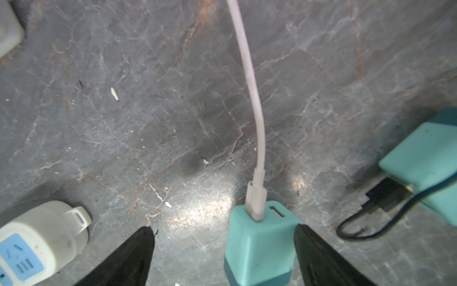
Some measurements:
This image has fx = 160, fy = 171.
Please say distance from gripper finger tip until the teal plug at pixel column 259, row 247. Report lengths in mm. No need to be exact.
22 mm
